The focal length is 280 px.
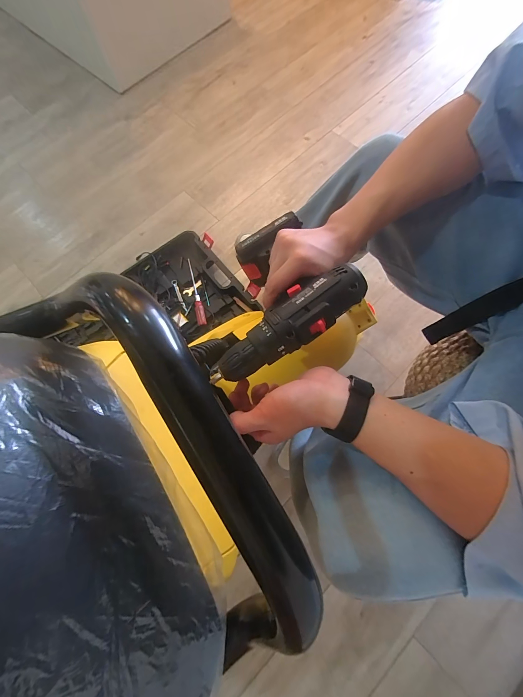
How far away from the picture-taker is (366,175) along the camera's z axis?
1.360 feet

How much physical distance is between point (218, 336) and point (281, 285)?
25.9cm

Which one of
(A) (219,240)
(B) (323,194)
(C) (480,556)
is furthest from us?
(A) (219,240)

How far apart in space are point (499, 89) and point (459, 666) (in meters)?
1.01

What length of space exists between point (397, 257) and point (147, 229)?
2.893ft

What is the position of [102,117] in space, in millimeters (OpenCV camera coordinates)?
(-662, -960, 1160)

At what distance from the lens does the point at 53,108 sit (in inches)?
46.18

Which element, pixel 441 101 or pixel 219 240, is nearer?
pixel 219 240

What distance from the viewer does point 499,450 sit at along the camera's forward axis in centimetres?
25.4

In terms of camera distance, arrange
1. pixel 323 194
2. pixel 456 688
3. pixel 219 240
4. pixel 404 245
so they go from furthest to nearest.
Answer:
1. pixel 219 240
2. pixel 456 688
3. pixel 323 194
4. pixel 404 245

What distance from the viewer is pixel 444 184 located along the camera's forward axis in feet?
1.14

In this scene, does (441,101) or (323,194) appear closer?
(323,194)

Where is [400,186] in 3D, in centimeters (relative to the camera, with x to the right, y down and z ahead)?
(16.7, -19.5, 33.5)

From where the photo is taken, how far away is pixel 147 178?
3.468ft

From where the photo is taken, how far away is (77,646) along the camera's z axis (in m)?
0.14

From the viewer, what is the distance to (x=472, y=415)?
314 mm

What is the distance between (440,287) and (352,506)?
35.7cm

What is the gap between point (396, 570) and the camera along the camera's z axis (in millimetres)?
247

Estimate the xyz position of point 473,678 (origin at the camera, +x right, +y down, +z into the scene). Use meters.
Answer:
(0.444, 0.692, 0.585)

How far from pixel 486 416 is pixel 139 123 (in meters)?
1.52

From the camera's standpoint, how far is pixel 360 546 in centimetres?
25.4

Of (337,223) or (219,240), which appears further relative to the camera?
(219,240)

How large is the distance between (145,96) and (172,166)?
15.38 inches
